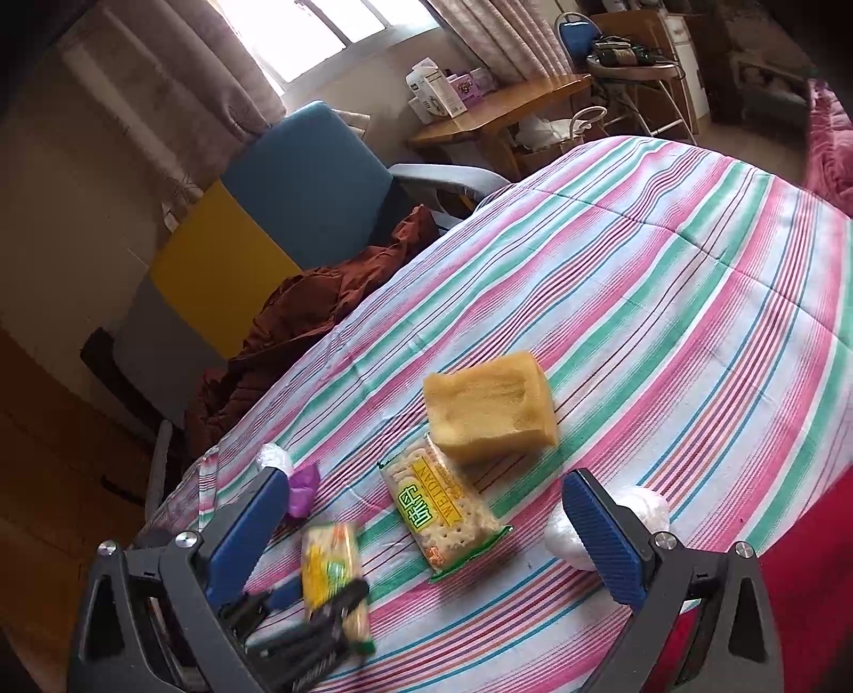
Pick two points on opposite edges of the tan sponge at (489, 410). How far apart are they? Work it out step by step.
Physical span ≈ 6.0 cm
Endpoints: (480, 364), (499, 456)
Apparent span = √((499 - 480)² + (456 - 364)²) = 94 px
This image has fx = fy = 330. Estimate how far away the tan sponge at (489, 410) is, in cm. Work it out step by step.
Distance = focal length × physical span / apparent span = 330 × 6.0 / 94 = 21.1 cm
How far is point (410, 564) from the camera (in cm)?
20.4
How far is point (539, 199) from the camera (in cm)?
36.3
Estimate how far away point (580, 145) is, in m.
0.399
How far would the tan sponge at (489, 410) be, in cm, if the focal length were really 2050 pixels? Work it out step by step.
Distance = focal length × physical span / apparent span = 2050 × 6.0 / 94 = 130.9 cm
